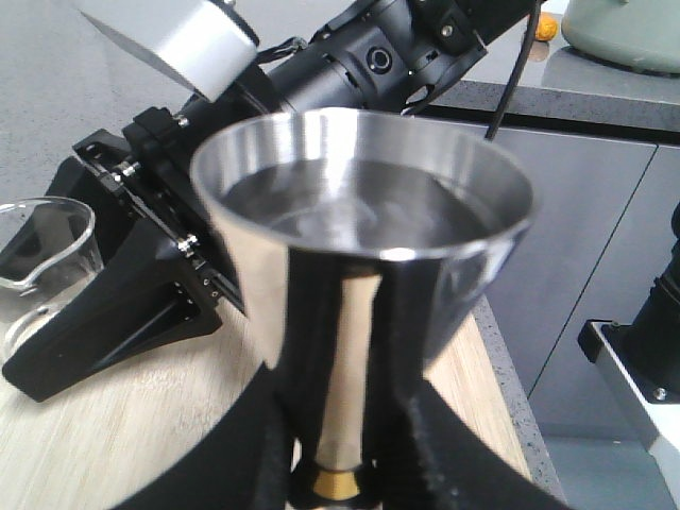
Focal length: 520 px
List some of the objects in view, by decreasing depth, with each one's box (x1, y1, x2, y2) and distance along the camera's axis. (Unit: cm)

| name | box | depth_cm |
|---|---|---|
| orange fruit | [534, 13, 559, 41] | 94.1 |
| light green pot | [562, 0, 680, 73] | 80.5 |
| clear glass cup | [0, 197, 103, 361] | 21.5 |
| light wooden board | [0, 306, 528, 510] | 19.6 |

